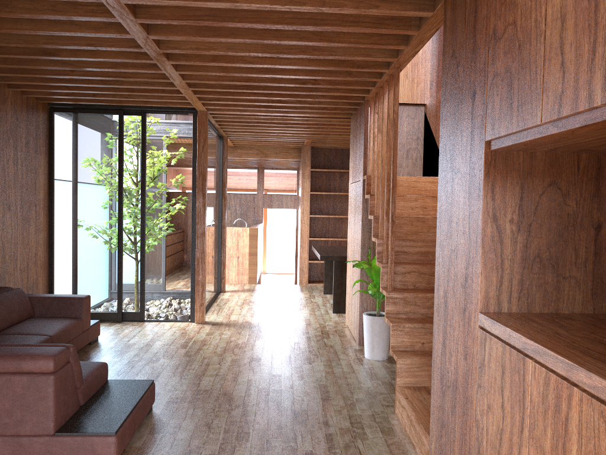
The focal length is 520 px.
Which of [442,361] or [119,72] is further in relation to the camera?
[119,72]

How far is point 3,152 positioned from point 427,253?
3788mm

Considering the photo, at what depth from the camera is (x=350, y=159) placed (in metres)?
5.77

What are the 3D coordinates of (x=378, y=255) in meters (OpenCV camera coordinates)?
(0.52, 0.19, 4.10)

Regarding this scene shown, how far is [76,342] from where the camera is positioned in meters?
4.35

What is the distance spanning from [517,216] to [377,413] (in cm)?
184

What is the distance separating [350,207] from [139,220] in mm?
2291

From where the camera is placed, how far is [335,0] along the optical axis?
2631 mm

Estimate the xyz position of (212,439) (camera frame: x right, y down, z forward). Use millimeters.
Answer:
(-546, 1155, 2899)

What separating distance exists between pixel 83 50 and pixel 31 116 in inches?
75.6

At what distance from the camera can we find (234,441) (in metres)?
2.88

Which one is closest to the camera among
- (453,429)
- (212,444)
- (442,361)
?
(453,429)

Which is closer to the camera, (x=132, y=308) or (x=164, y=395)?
(x=164, y=395)

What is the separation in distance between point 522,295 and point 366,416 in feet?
5.39

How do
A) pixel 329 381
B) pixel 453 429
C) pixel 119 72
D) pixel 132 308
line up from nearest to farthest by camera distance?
pixel 453 429 → pixel 329 381 → pixel 119 72 → pixel 132 308

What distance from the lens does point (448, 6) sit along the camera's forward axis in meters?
2.43

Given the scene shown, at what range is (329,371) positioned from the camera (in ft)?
13.6

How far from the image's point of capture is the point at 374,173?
15.0ft

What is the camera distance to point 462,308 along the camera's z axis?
7.08ft

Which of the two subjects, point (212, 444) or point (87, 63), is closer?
point (212, 444)

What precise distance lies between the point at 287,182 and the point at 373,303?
21.5ft

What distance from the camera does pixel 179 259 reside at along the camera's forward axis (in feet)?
34.6

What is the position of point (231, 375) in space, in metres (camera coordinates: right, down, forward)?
(-0.61, 1.10, 4.00)
